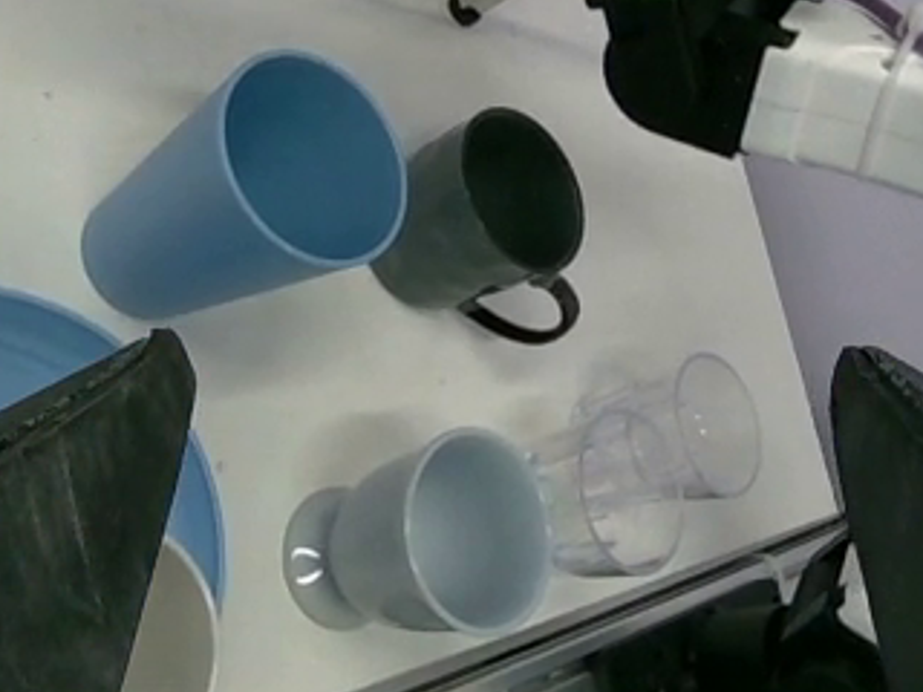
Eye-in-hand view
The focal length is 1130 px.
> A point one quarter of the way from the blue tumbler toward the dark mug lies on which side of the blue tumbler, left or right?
Right
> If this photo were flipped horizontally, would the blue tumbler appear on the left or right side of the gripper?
Right
